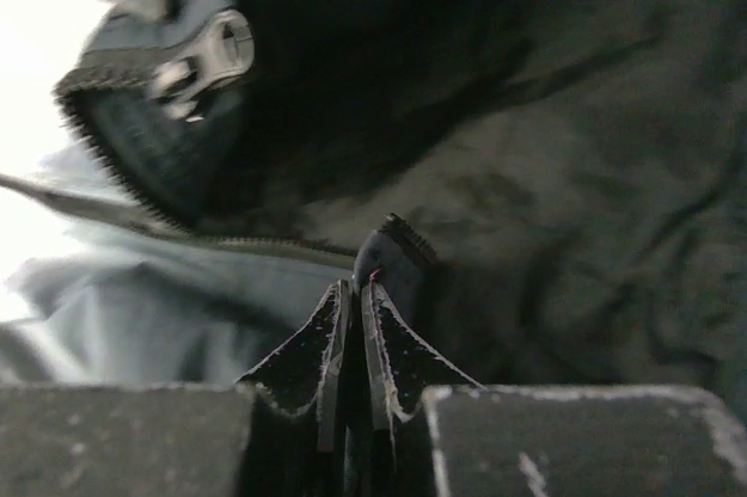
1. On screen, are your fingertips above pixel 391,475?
yes
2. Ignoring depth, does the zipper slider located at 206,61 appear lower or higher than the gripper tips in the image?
higher
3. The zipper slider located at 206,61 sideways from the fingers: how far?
2.7 centimetres to the left
